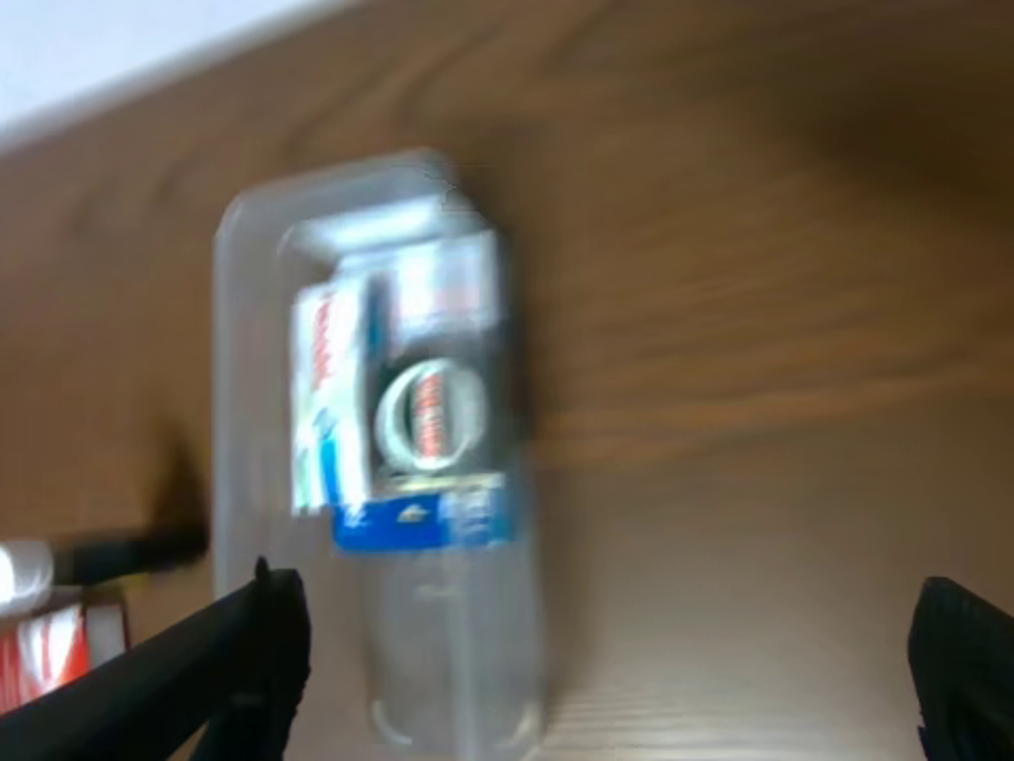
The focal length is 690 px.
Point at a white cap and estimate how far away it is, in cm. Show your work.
Position in the image: (11, 567)
Edges: (12, 542), (12, 614)
Apparent size = 614 − 542 = 72 px
Physical size ≈ 3.8 cm
Distance from the camera = focal length × physical size / apparent size = 690 × 3.8 / 72 = 36.4 cm
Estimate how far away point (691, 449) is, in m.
0.368
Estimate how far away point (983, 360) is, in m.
0.333
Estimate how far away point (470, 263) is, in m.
0.383
